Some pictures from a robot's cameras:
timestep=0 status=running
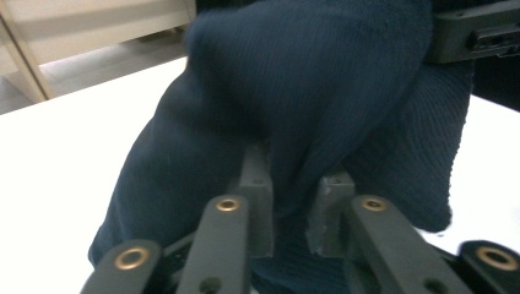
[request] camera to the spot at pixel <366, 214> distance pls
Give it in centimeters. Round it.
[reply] 7
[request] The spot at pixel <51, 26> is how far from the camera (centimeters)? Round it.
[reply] 113
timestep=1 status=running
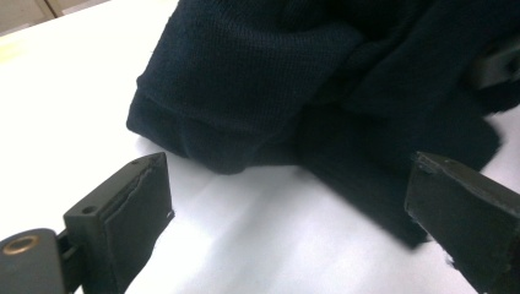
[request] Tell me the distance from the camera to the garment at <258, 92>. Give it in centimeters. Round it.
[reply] 12
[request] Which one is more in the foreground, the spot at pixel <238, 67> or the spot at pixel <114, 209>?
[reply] spot at pixel <114, 209>
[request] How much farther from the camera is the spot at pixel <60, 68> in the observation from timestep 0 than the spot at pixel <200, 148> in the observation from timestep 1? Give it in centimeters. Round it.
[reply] 146
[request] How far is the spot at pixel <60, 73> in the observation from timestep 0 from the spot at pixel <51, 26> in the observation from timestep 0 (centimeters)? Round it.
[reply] 51
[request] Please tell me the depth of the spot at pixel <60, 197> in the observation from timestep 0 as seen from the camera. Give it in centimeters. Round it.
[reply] 22
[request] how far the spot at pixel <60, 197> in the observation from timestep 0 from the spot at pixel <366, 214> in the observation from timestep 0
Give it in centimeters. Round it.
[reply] 25
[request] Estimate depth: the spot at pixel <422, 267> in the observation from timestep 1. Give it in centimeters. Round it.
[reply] 13
